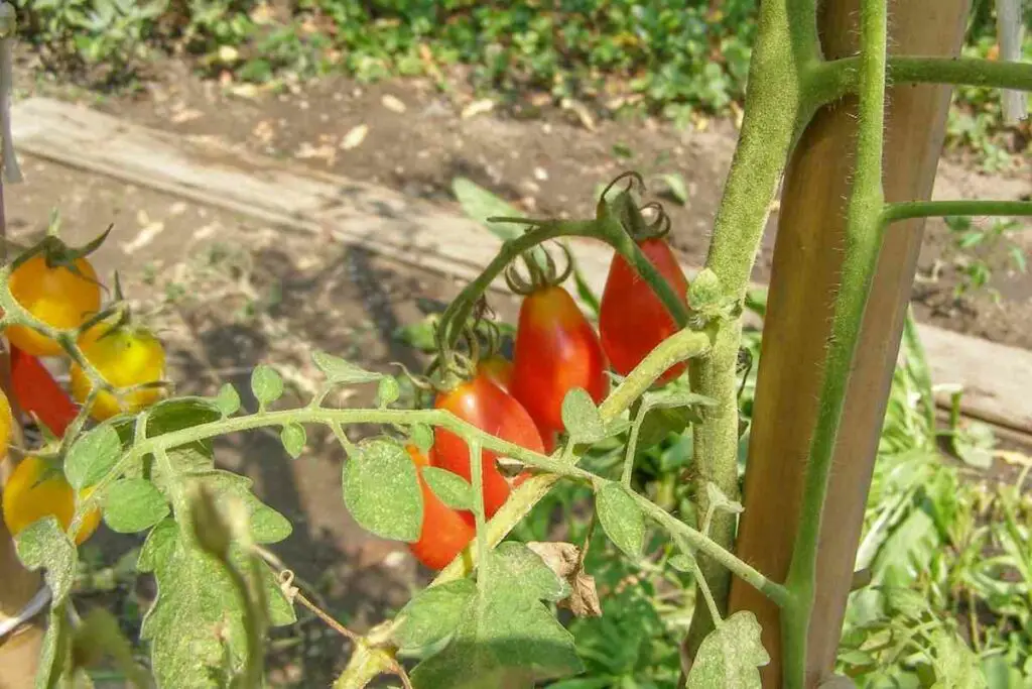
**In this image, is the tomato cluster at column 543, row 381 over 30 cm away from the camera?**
yes

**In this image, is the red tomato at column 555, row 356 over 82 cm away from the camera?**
no

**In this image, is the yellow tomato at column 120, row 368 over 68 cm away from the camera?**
no

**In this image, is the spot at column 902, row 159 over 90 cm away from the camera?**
no

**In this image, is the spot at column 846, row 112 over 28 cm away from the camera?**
yes

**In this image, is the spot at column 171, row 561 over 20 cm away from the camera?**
yes

